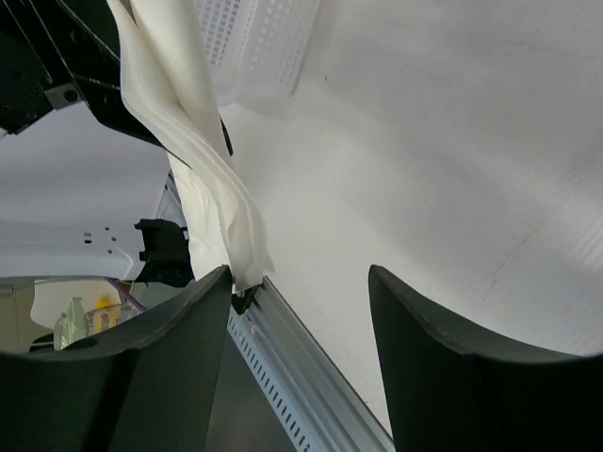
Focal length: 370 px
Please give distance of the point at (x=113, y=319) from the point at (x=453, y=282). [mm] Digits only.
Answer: 743
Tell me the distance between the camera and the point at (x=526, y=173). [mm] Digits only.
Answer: 286
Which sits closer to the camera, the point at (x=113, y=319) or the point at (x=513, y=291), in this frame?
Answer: point at (x=513, y=291)
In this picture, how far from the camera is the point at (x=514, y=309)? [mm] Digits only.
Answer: 286
